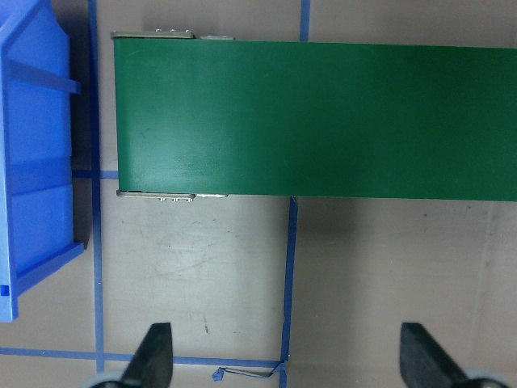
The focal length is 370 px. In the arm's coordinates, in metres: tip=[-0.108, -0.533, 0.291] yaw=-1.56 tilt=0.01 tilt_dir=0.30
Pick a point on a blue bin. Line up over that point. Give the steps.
Blue bin: at (38, 246)
Spot straight below the gripper: (273, 216)
Error right in the image ≈ -0.243 m
Error up in the image ≈ -0.014 m
Image right, in the arm's axes = (cos(yaw), sin(yaw)) = (cos(-1.56), sin(-1.56)) = (0.011, -1.000)
Image up, in the arm's axes = (-sin(yaw), cos(yaw)) = (1.000, 0.011)
Move = error right × image right + error up × image up = -0.243 × (0.011, -1.000) + (-0.014) × (1.000, 0.011) = (-0.017, 0.243) m
Goal = tip + move = (-0.108, -0.533) + (-0.017, 0.243) = (-0.125, -0.290) m
Distance to move = √((-0.017)² + 0.243²) = 0.244 m
Lined up before moving (within 0.02 m)? 0.244 ≥ 0.02, so no
